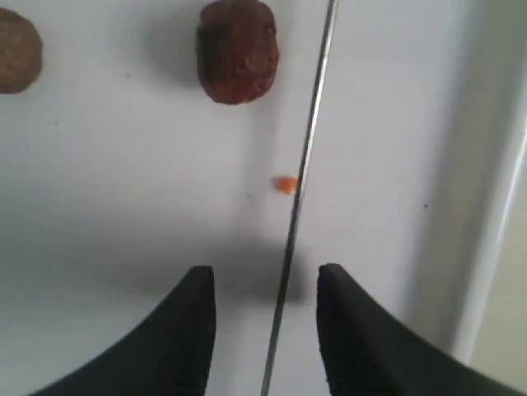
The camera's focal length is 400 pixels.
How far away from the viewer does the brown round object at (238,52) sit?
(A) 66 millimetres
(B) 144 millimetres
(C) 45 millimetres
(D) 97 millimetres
(D)
